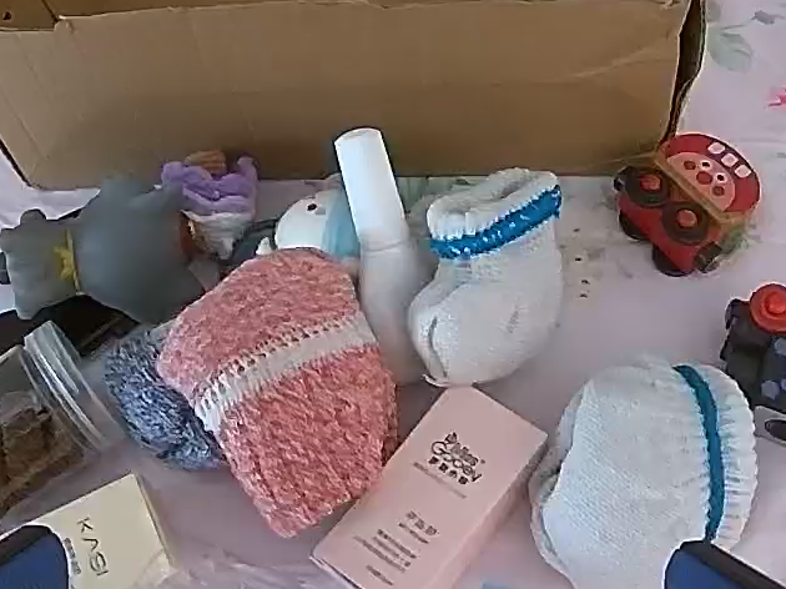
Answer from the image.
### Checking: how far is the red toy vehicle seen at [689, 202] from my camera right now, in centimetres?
Roughly 34.1 cm.

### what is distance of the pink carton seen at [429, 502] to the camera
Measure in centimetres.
Roughly 29.7 cm.

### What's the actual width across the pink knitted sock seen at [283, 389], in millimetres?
Roughly 62 mm.

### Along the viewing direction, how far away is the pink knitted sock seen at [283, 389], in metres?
Roughly 0.289 m.

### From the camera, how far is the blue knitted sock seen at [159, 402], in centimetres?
Roughly 31.1 cm.

